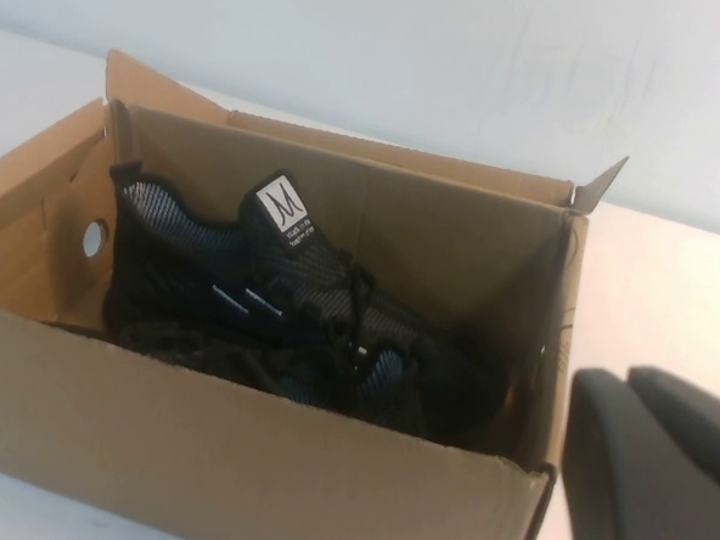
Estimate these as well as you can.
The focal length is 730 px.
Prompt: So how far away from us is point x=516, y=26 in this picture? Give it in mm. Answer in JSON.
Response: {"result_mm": 698}

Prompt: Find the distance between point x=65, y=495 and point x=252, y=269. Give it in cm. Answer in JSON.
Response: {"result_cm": 15.8}

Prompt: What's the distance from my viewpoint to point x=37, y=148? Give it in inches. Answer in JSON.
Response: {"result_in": 16.9}

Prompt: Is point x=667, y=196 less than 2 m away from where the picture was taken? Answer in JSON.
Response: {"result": true}

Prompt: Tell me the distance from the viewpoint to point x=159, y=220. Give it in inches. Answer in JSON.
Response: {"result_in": 17.6}

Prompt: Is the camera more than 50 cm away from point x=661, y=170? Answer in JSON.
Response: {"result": true}

